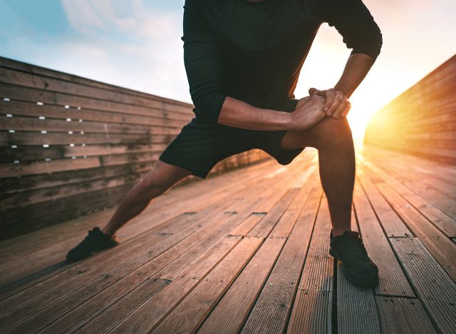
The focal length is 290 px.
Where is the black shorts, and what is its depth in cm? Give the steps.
Pixel: (223, 145)
Edges: (160, 155), (303, 148)
Size in the image = sqrt((303 - 160)^2 + (155 - 148)^2) = 143 px
Real size ≈ 48.8 cm
Depth = focal length * real size / size in the image = 290 * 48.8 / 143 = 99.0 cm
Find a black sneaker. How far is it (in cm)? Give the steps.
Pixel: (354, 259)
Edges: (331, 230), (372, 286)
Size in the image = sqrt((372 - 331)^2 + (286 - 230)^2) = 69 px
Real size ≈ 19.3 cm
Depth = focal length * real size / size in the image = 290 * 19.3 / 69 = 81.1 cm
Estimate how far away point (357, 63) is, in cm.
88.2
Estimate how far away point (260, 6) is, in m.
0.829
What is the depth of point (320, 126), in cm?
82.3
